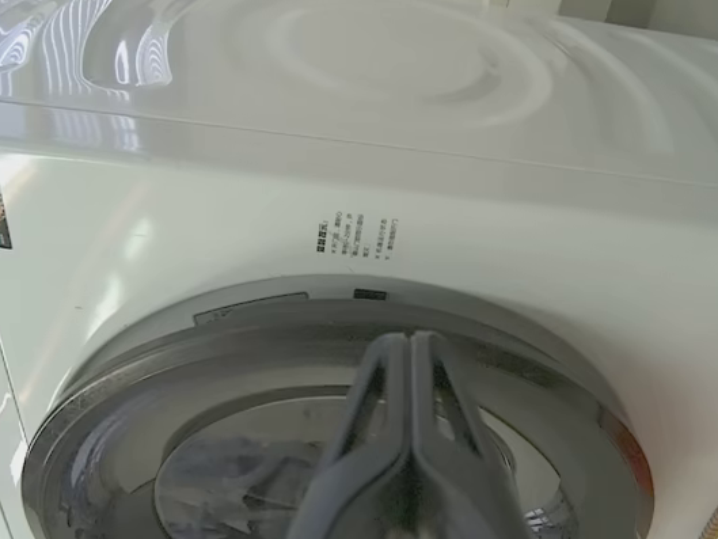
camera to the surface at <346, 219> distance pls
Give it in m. 0.42 m.
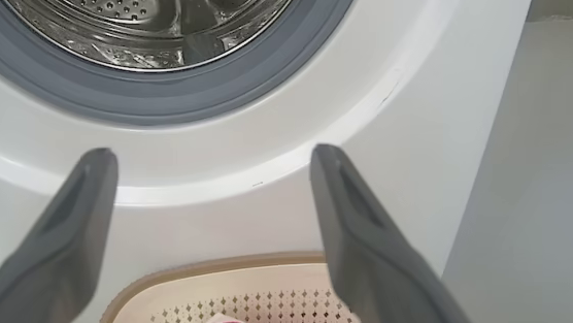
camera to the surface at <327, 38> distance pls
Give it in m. 0.43 m.
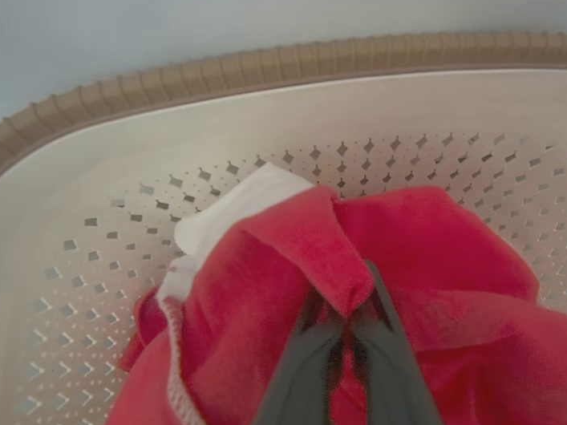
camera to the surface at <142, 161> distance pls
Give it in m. 0.20 m.
